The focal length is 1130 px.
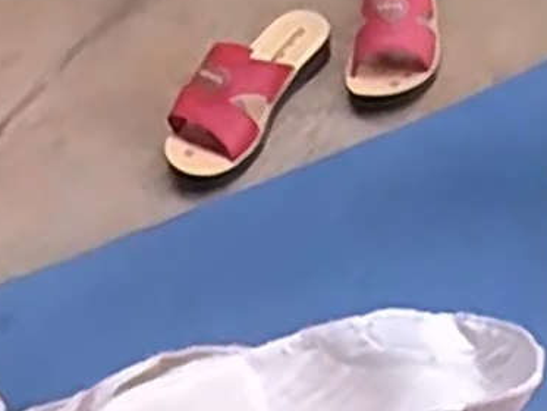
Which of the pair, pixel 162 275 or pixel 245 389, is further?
pixel 162 275

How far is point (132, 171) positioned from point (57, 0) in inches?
10.47

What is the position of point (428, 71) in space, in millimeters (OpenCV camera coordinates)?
(148, -127, 1067)

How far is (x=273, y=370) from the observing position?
577 mm

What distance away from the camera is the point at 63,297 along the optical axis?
0.939m

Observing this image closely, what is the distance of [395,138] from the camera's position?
96.4 centimetres

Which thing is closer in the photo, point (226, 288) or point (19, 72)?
point (226, 288)

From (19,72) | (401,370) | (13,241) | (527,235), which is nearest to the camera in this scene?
(401,370)

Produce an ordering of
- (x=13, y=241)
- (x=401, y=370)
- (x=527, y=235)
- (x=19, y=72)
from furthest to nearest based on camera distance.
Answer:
(x=19, y=72), (x=13, y=241), (x=527, y=235), (x=401, y=370)

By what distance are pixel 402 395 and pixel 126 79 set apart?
2.226 ft

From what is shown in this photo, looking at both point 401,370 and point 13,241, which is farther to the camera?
point 13,241

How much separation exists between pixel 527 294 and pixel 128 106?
43.2 centimetres

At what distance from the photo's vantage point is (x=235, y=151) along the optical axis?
3.388ft

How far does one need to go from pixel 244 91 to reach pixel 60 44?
243 mm

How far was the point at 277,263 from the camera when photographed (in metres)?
0.949

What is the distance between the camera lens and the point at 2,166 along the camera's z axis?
1.110 m

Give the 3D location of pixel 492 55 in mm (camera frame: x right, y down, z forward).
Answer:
(214, -147, 1096)

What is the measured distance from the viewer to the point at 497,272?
92.2cm

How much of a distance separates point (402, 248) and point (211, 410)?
40.8cm

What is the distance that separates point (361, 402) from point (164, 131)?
1.887 feet

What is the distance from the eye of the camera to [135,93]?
112.2 centimetres

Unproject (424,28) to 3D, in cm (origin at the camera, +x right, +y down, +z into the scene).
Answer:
(14.3, -16.8, 106.6)

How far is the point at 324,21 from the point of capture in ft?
3.660
